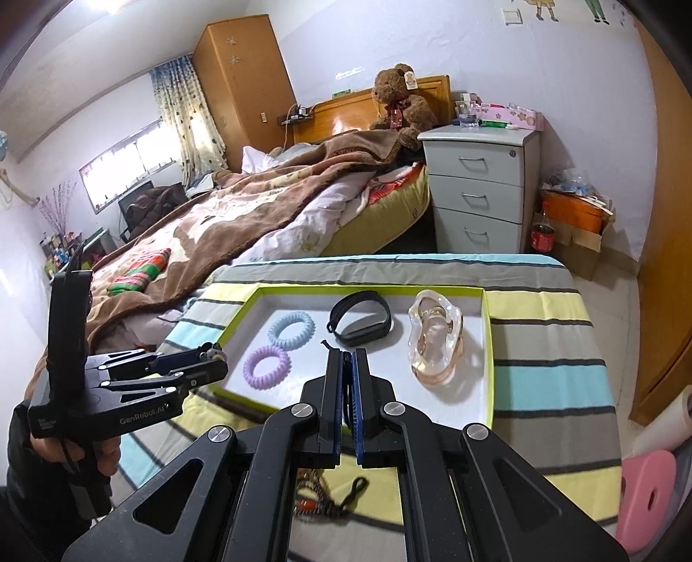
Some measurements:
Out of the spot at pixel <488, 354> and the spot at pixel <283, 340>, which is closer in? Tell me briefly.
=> Should be the spot at pixel <488, 354>.
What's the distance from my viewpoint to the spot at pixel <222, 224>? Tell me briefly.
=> That's 845mm.
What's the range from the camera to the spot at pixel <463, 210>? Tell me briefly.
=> 910mm, roughly.
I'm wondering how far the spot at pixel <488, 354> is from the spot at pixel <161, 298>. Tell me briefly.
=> Close to 723mm.
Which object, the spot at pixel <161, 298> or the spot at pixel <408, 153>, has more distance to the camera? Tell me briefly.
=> The spot at pixel <408, 153> is further away.
